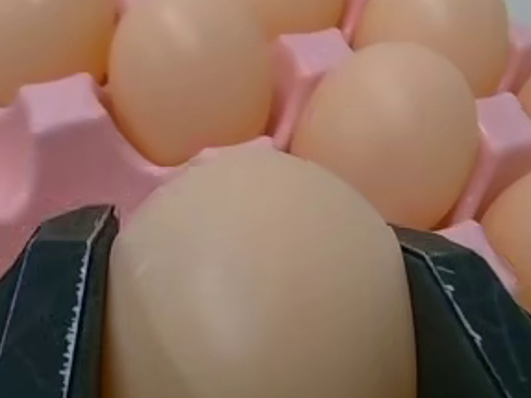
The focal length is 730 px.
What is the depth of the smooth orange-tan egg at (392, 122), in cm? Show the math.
Physical size ≈ 3.9 cm
Endpoints: (327, 75), (467, 176)
Size in the image = √((467 - 327)² + (176 - 75)²) = 173 px
Depth = focal length × physical size / size in the image = 730 × 3.9 / 173 = 16.5 cm
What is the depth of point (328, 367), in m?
0.07
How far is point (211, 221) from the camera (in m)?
0.08
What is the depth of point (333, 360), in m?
0.07
